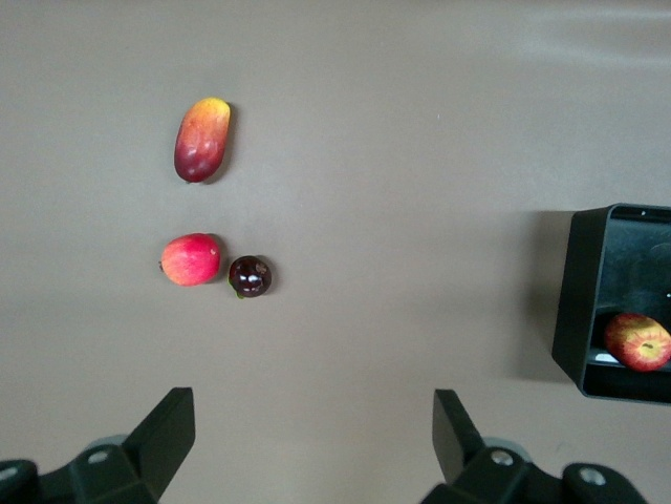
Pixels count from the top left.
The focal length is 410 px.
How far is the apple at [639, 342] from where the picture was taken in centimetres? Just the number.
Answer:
52.2
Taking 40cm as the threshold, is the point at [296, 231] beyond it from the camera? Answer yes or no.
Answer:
yes
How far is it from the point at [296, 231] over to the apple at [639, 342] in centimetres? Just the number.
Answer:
48.3
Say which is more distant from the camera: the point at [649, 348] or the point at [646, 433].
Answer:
point at [646, 433]
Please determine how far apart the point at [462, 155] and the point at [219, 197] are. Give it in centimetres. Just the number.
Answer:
35.9
